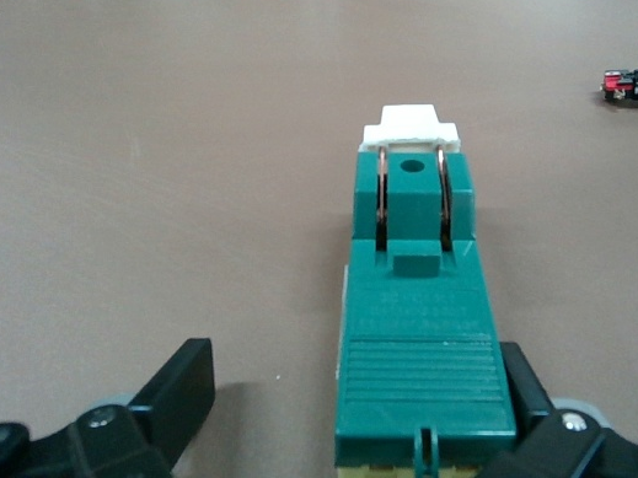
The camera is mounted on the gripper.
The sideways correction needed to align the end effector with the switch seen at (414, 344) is 1.9 cm right.
